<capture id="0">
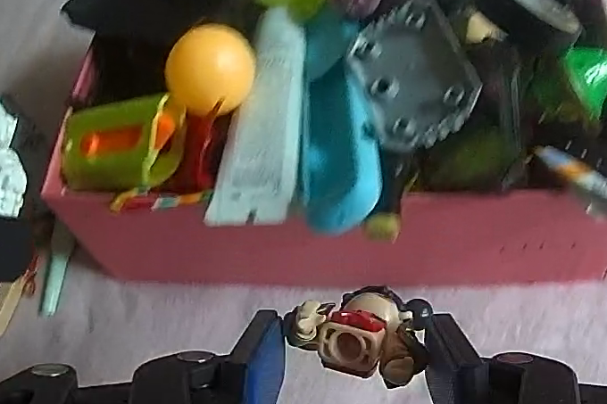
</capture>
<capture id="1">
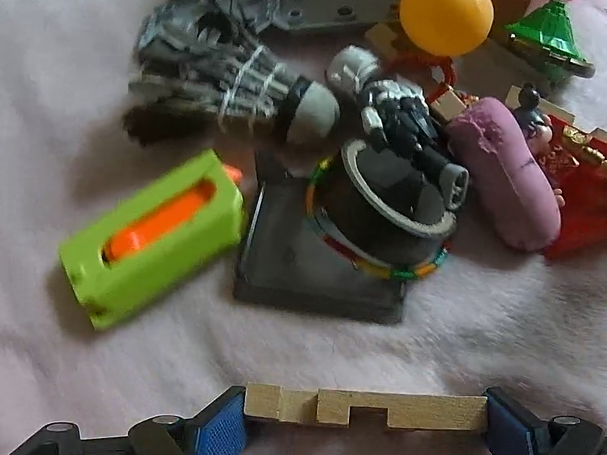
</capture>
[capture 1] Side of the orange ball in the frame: right.
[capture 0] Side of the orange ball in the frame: left.
